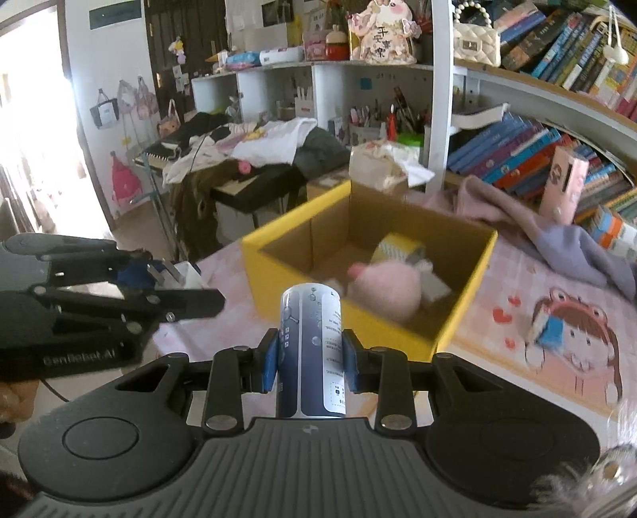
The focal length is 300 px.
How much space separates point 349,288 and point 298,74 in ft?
3.593

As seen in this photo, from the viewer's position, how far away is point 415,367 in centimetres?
8.4

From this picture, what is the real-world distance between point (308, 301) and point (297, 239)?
277mm

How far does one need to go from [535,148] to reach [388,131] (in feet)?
1.180

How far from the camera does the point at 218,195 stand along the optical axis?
2.378ft

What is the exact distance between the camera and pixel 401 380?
0.073 meters

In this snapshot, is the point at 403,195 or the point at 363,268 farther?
the point at 403,195

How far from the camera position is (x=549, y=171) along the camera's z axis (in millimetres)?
465

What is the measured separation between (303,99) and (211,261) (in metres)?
0.687

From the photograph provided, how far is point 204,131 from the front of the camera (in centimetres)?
89.1

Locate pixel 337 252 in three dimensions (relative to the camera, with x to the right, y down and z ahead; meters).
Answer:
(0.048, -0.023, 0.491)

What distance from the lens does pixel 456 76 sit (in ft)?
1.877

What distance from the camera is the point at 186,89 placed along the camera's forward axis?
163.0cm

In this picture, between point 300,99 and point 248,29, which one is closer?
point 300,99

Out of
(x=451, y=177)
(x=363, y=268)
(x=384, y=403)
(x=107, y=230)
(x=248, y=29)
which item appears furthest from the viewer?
(x=107, y=230)

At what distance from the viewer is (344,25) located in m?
0.621

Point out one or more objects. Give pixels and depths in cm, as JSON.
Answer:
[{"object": "lilac cloth", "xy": [557, 235], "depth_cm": 39.5}, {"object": "pink checked tablecloth", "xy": [498, 331], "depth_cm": 33.8}]

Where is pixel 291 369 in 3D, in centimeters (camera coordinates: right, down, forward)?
(-0.6, 3.8, 10.5)
